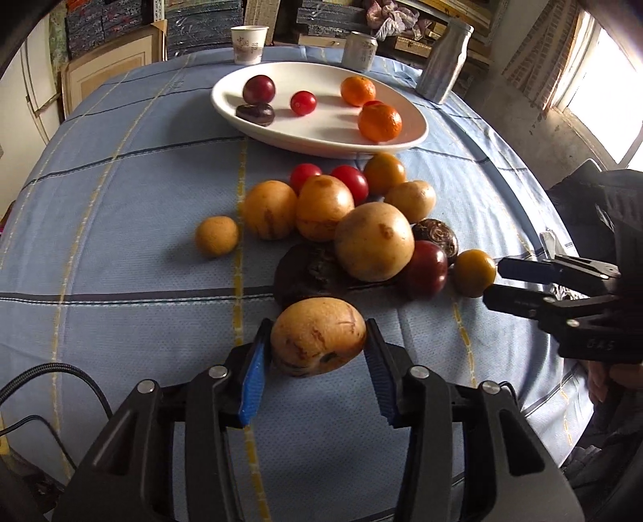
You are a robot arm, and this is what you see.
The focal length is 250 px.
**What distance is the spot at pixel (x=476, y=303) from the camera at? Use a full sentence.**
The distance from the camera to the spot at pixel (x=476, y=303) comes out to 17.5 cm.

**20 cm — is the spot at pixel (x=302, y=473) closer than that to the camera?**
yes

**The spot at pixel (x=357, y=78) is less than 20 cm from camera, true?**
no

**distance from camera to the spot at pixel (x=171, y=214)? Use a full sentence.**
Relative to the camera, the spot at pixel (x=171, y=214) sits at a depth of 16.5 cm.

**Find the distance between the spot at pixel (x=481, y=260) and the spot at pixel (x=171, y=214). Use a full sentence.**
Going straight from the spot at pixel (x=481, y=260) to the spot at pixel (x=171, y=214) covers 23.8 cm.

**Estimate how far from the lens the spot at pixel (x=207, y=112) is. Use a full sentence.**
The spot at pixel (x=207, y=112) is at a depth of 23.9 cm.

**Camera distance of the spot at pixel (x=481, y=260)? Use a full sentence.**
In this image, the depth of the spot at pixel (x=481, y=260) is roughly 15.5 cm.

